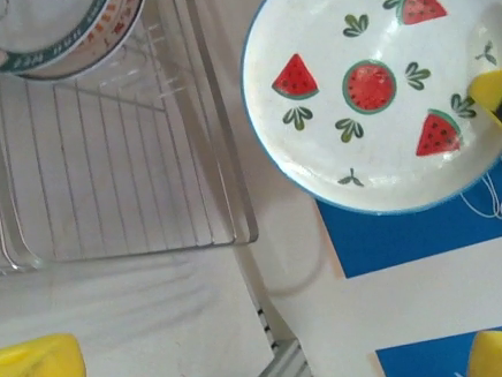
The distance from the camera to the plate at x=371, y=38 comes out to 34.2 centimeters.
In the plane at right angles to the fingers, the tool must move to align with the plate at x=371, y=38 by 7.5 centimeters to the right and 2.5 centimeters up.
